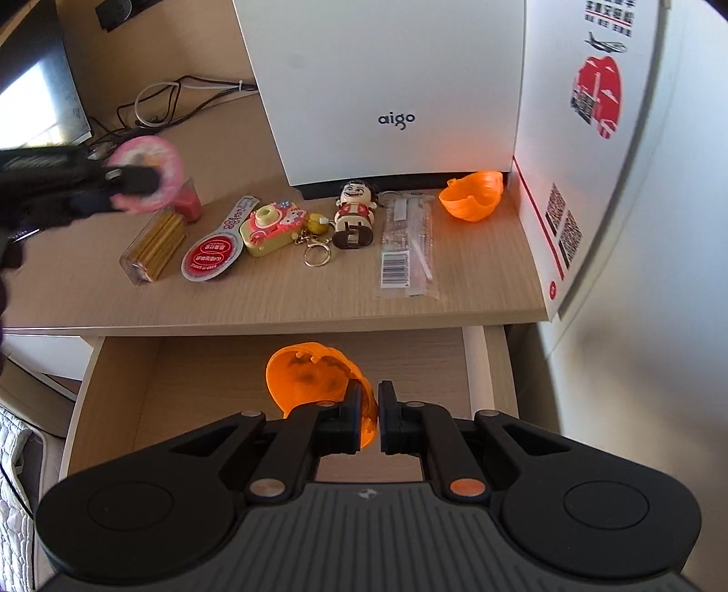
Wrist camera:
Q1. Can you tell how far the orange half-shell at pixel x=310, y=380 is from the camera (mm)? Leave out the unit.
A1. 131

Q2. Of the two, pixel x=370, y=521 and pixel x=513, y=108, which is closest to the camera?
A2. pixel x=370, y=521

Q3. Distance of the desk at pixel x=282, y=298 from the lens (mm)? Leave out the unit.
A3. 256

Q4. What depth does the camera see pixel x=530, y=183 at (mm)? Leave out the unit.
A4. 246

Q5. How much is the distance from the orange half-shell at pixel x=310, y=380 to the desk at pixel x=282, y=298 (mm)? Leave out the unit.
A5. 137

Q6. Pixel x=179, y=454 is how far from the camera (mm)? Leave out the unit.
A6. 60

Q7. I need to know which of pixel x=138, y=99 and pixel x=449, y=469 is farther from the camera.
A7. pixel x=138, y=99

